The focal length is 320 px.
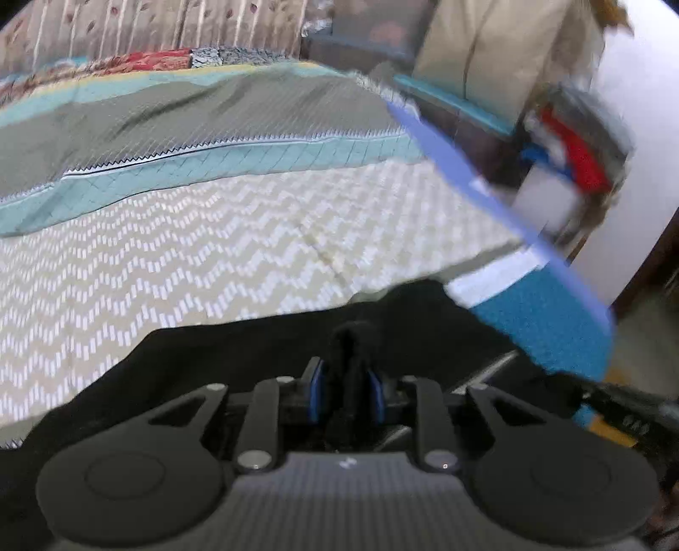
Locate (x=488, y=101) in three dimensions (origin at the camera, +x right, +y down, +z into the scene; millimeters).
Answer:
(301, -404, 536)

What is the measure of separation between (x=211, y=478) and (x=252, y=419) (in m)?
0.022

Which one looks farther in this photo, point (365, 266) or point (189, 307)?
point (365, 266)

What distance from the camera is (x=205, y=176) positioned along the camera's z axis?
0.396m

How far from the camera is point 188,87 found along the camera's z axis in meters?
0.444

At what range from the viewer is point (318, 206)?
1.266ft

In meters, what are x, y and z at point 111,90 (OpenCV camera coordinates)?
(-0.462, -0.392, 0.389)

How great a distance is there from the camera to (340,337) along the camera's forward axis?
5.26 inches

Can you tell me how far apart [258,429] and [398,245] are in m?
0.315

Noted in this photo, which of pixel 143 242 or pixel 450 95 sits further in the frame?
pixel 450 95

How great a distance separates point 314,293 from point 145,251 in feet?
0.583

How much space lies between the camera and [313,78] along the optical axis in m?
0.574

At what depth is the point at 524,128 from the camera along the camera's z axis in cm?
50.0

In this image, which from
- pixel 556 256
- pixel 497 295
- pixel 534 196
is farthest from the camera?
pixel 534 196

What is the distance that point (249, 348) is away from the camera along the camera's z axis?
0.649 ft

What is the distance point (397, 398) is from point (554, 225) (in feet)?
1.974

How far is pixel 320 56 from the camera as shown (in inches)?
37.49

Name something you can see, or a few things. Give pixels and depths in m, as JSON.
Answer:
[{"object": "stacked clothes", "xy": [582, 143], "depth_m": 0.419}, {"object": "bed", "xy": [211, 237], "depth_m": 0.309}]
